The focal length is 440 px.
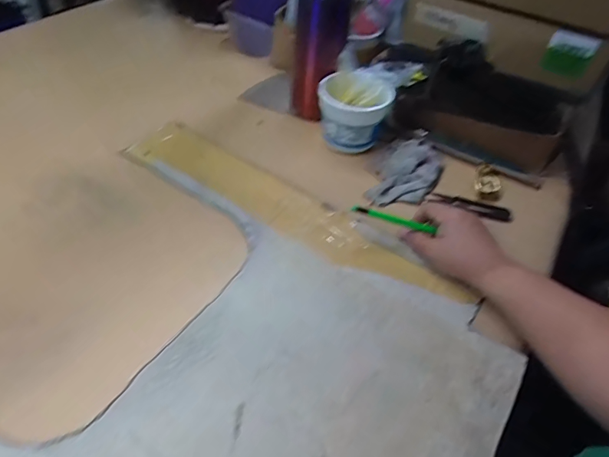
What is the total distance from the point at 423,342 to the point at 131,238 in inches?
12.23

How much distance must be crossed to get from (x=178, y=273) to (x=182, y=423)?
14.5 centimetres

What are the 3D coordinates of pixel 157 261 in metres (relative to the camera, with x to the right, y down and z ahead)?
(-0.148, 0.033, 0.438)

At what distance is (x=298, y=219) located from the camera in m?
0.507

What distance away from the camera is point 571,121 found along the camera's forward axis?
62.5 cm

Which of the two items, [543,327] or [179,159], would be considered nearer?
[543,327]

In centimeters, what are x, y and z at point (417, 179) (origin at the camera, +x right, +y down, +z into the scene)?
(14.2, -6.2, 54.7)

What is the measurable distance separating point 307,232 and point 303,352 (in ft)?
0.495

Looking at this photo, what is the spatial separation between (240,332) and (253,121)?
34.5 centimetres

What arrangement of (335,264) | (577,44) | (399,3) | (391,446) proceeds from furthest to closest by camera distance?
1. (399,3)
2. (577,44)
3. (335,264)
4. (391,446)

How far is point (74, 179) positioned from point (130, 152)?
0.075m

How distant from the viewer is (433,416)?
358 mm

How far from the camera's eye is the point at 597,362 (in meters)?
0.343

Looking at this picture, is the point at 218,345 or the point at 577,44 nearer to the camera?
the point at 218,345

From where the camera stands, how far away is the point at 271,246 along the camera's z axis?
1.548 feet

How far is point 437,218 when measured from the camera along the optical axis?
45.9cm

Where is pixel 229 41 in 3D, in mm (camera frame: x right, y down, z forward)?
(-129, -321, 750)

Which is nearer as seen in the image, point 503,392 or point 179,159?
point 503,392

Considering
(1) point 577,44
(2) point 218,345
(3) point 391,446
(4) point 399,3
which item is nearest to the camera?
(3) point 391,446

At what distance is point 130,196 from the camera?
508mm

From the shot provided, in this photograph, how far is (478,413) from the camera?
1.182 feet

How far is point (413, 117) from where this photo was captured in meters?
0.616

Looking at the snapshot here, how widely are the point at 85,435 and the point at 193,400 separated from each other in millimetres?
81
